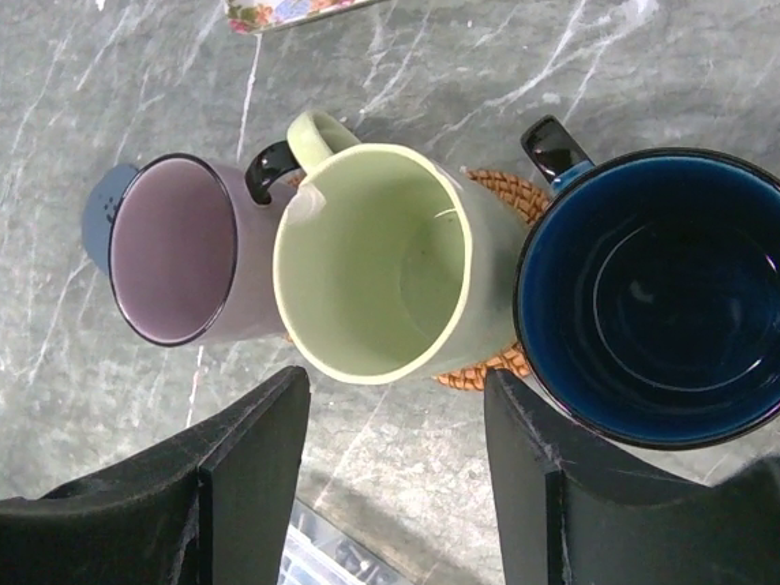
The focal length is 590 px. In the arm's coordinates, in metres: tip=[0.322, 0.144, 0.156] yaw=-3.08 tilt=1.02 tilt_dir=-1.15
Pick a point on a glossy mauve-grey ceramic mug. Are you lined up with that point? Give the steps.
Glossy mauve-grey ceramic mug: pixel (192, 232)
Spot straight below the gripper: (566, 360)
Gap right in the picture ≈ -0.178 m
Gap up in the picture ≈ 0.066 m
Picture right, in the arm's axes = (cos(yaw), sin(yaw)) = (cos(-3.08), sin(-3.08)) = (-0.998, -0.062)
Picture up, in the arm's axes = (-sin(yaw), cos(yaw)) = (0.062, -0.998)
Move = gap right × picture right + gap up × picture up = -0.178 × (-0.998, -0.062) + 0.066 × (0.062, -0.998) = (0.182, -0.055) m
Target = tip + move = (0.322, 0.144) + (0.182, -0.055) = (0.504, 0.089) m
Distance to move = √(0.182² + (-0.055)²) = 0.190 m
Lined up (within 0.02 m)? 0.190 ≥ 0.02, so no
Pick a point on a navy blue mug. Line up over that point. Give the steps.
Navy blue mug: pixel (674, 307)
Spot straight below the gripper: (566, 360)
Gap right in the picture ≈ 0.048 m
Gap up in the picture ≈ 0.023 m
Picture right, in the arm's axes = (cos(yaw), sin(yaw)) = (cos(-3.08), sin(-3.08)) = (-0.998, -0.062)
Picture up, in the arm's axes = (-sin(yaw), cos(yaw)) = (0.062, -0.998)
Move = gap right × picture right + gap up × picture up = 0.048 × (-0.998, -0.062) + 0.023 × (0.062, -0.998) = (-0.046, -0.026) m
Target = tip + move = (0.322, 0.144) + (-0.046, -0.026) = (0.276, 0.118) m
Distance to move = √((-0.046)² + (-0.026)²) = 0.053 m
Lined up already (within 0.02 m)? 0.053 ≥ 0.02, so no
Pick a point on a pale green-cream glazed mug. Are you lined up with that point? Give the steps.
Pale green-cream glazed mug: pixel (401, 236)
Spot straight below the gripper: (566, 360)
Gap right in the picture ≈ -0.071 m
Gap up in the picture ≈ 0.060 m
Picture right, in the arm's axes = (cos(yaw), sin(yaw)) = (cos(-3.08), sin(-3.08)) = (-0.998, -0.062)
Picture up, in the arm's axes = (-sin(yaw), cos(yaw)) = (0.062, -0.998)
Move = gap right × picture right + gap up × picture up = -0.071 × (-0.998, -0.062) + 0.060 × (0.062, -0.998) = (0.075, -0.055) m
Target = tip + move = (0.322, 0.144) + (0.075, -0.055) = (0.397, 0.089) m
Distance to move = √(0.075² + (-0.055)²) = 0.093 m
Lined up (within 0.02 m)? 0.093 ≥ 0.02, so no
